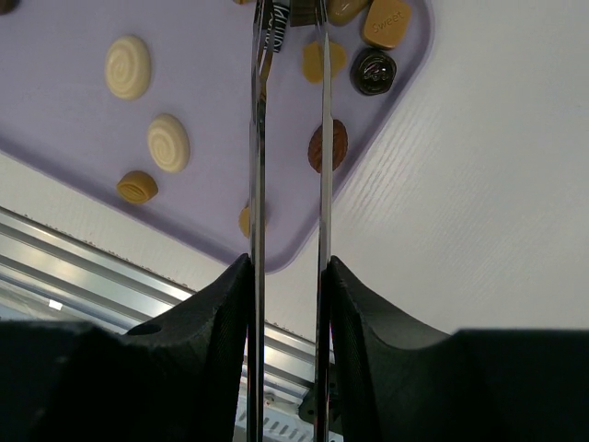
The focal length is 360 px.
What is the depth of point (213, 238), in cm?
27.7
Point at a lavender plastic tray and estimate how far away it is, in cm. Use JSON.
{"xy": [64, 126], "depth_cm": 24.5}
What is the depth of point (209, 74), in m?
0.229
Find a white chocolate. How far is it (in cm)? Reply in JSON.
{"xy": [127, 68], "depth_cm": 21.8}
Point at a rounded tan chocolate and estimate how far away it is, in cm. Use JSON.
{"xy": [340, 133], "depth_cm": 23.1}
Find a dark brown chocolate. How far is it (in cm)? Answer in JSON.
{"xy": [373, 71], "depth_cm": 21.4}
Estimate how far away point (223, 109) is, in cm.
23.8
